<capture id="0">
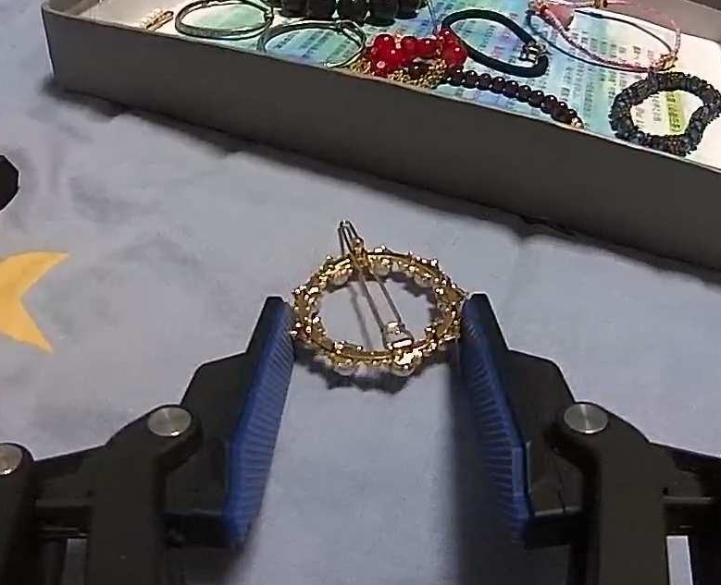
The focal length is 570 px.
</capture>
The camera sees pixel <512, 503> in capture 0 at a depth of 75 mm.
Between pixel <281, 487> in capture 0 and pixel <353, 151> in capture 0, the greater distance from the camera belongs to pixel <353, 151> in capture 0.
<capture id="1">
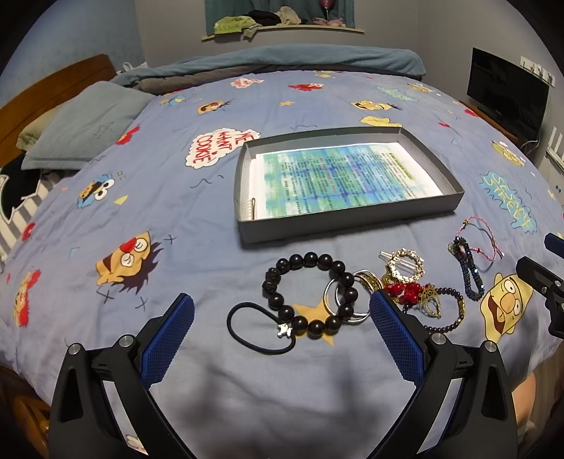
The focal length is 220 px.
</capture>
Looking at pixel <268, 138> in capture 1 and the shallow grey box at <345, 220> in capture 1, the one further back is pixel <268, 138> in capture 1.
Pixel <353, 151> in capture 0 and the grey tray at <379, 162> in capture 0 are 8 mm apart.
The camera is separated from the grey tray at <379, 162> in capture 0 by 166 mm.
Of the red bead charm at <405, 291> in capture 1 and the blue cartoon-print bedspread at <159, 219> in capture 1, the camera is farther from the blue cartoon-print bedspread.
